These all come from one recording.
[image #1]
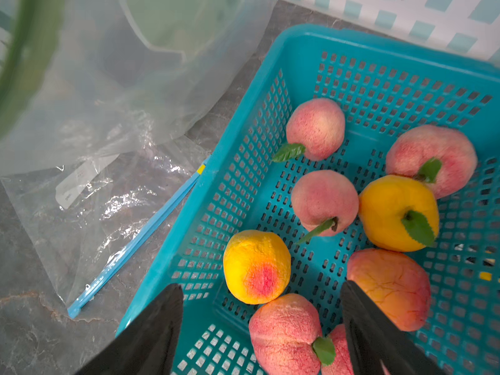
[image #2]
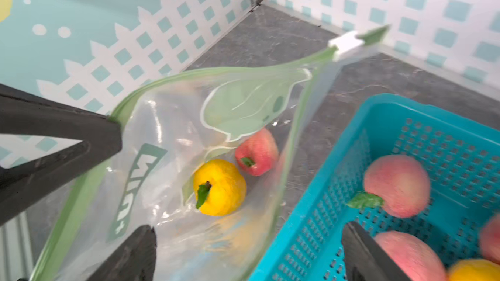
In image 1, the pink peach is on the right.
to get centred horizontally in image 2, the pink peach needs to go left.
